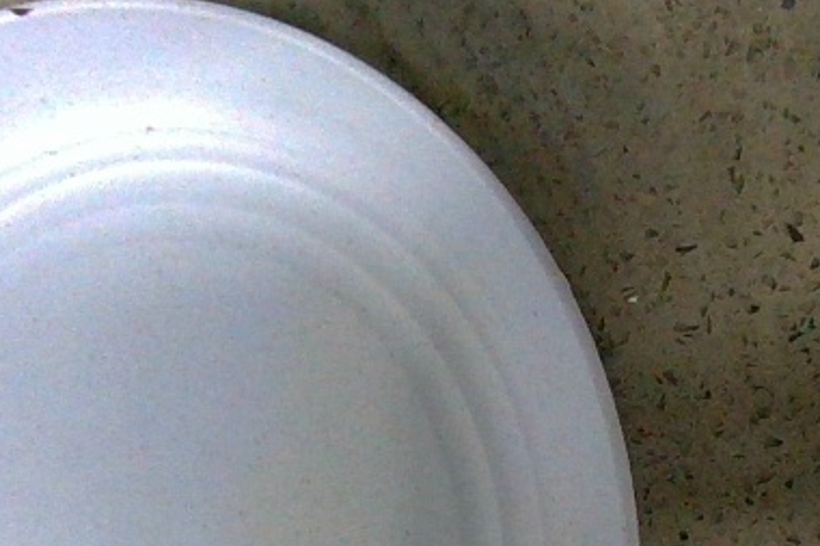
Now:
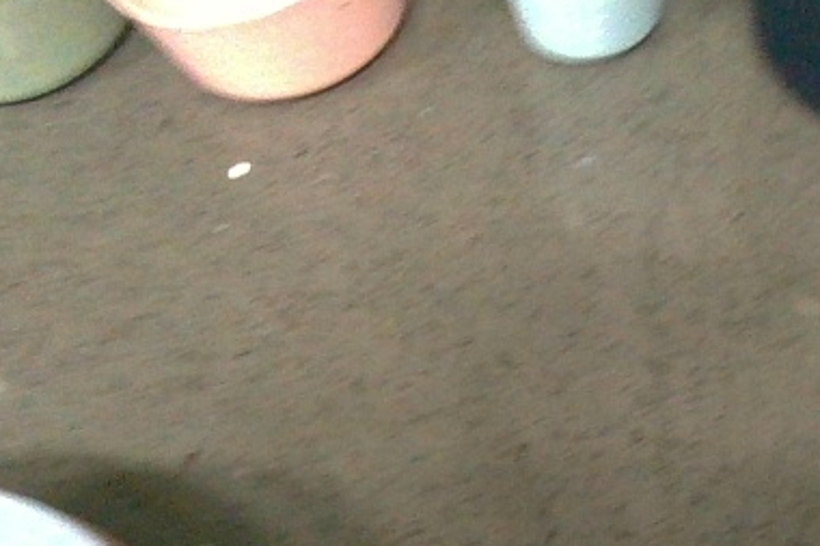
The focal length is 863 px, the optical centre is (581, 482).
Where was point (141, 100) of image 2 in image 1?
out of view
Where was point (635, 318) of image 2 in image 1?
out of view
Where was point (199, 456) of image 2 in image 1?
out of view
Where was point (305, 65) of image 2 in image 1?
out of view
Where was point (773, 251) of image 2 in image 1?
out of view
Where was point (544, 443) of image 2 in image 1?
out of view
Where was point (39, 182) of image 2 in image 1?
out of view
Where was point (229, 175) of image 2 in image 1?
out of view
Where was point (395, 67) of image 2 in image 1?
out of view
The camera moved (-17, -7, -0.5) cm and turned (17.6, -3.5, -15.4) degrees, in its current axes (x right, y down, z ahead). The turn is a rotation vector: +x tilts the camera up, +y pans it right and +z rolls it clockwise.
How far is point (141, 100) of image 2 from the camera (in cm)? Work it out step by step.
In image 1: out of view, so can't triangulate
Depth by eye: about 35.9 cm
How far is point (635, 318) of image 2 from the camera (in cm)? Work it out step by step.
In image 1: out of view, so can't triangulate
Depth by eye: about 27.2 cm
